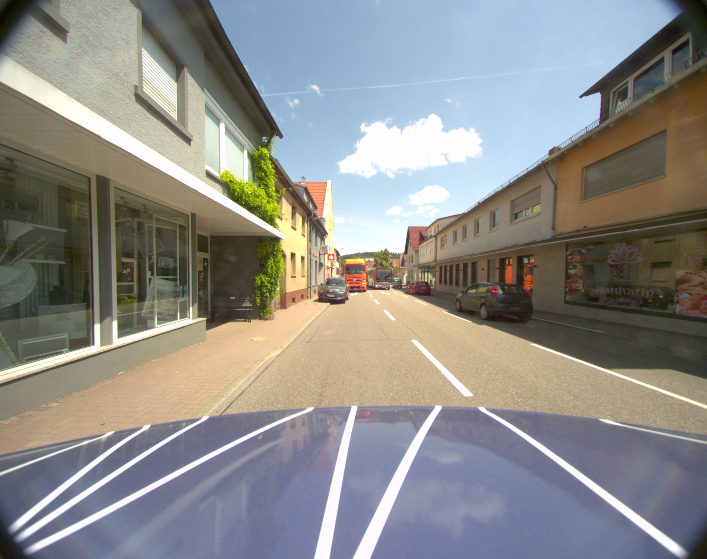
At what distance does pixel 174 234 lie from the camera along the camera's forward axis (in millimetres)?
5139

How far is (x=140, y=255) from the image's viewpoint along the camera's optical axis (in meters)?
4.74

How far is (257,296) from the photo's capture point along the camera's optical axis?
28.6 ft

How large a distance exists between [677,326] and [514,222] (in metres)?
8.83

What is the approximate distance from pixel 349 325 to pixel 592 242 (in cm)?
846

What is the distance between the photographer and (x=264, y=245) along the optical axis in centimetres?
875

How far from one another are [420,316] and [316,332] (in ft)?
16.2

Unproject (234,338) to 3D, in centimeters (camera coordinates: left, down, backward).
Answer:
(332, 154, -684)

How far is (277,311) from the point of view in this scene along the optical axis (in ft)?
39.3

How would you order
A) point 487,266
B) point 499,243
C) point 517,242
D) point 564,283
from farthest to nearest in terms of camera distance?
1. point 487,266
2. point 499,243
3. point 517,242
4. point 564,283

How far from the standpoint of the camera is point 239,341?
6.51 meters

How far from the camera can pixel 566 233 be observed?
33.4 ft

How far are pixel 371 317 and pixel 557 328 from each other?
265 inches

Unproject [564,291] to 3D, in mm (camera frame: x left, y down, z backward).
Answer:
(-8639, 387, -10232)

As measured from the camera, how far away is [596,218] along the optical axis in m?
8.96

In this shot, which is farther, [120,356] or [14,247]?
[120,356]

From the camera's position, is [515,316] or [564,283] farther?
[564,283]

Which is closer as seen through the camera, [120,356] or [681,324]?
[120,356]

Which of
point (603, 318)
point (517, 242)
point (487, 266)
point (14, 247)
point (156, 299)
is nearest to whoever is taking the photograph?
point (14, 247)

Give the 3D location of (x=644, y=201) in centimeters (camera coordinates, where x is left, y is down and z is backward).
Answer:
(-872, -244, -747)

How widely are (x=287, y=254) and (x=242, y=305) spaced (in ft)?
14.4

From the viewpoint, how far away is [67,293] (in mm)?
3814

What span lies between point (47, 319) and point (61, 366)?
0.99m
